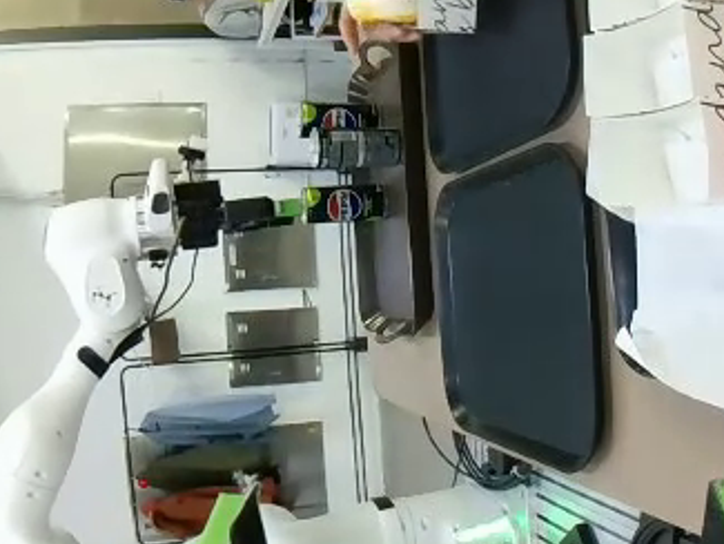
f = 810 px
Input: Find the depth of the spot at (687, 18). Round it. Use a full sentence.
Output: Along the camera's viewing axis, the spot at (687, 18) is 37 centimeters out.
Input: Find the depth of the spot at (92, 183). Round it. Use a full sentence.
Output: Along the camera's viewing axis, the spot at (92, 183) is 348 centimeters out.
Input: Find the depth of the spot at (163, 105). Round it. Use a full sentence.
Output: Along the camera's viewing axis, the spot at (163, 105) is 353 centimeters out.
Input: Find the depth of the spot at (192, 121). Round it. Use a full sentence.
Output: Along the camera's viewing axis, the spot at (192, 121) is 354 centimeters out.
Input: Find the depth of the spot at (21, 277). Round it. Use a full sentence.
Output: Along the camera's viewing axis, the spot at (21, 277) is 342 centimeters out.
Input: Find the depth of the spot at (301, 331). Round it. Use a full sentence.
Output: Along the camera's viewing axis, the spot at (301, 331) is 351 centimeters out.
